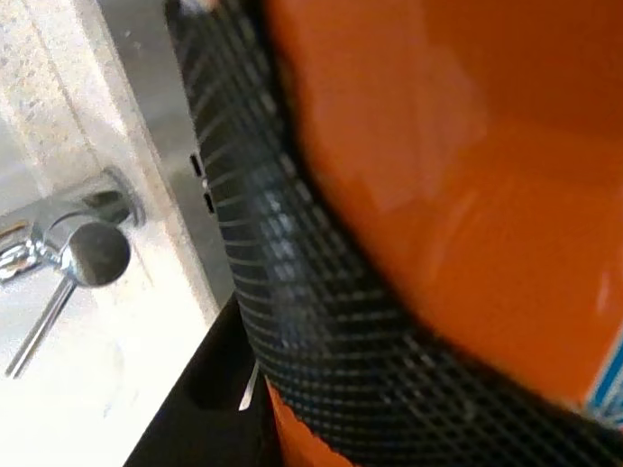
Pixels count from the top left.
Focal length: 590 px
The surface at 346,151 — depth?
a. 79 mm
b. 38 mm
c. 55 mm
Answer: c.
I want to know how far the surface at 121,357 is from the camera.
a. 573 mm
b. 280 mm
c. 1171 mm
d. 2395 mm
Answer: a.
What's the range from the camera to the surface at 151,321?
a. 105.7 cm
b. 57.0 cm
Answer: b.
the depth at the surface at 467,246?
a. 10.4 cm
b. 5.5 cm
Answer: b.
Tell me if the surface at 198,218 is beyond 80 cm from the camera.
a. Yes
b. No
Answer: b.
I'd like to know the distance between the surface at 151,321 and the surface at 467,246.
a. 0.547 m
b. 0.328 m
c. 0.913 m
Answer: a.
